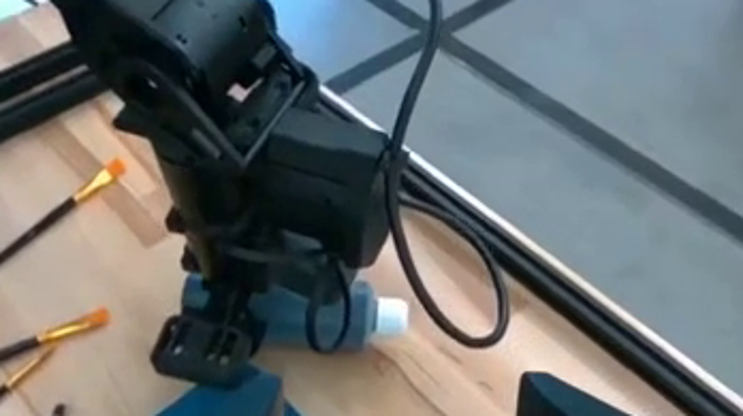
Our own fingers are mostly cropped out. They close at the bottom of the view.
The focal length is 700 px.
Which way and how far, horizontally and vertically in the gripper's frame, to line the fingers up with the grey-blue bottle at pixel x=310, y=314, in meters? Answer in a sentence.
Shift 0.038 m to the left and 0.123 m down.
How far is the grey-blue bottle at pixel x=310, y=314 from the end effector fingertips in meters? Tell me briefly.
About 0.358 m straight-line.
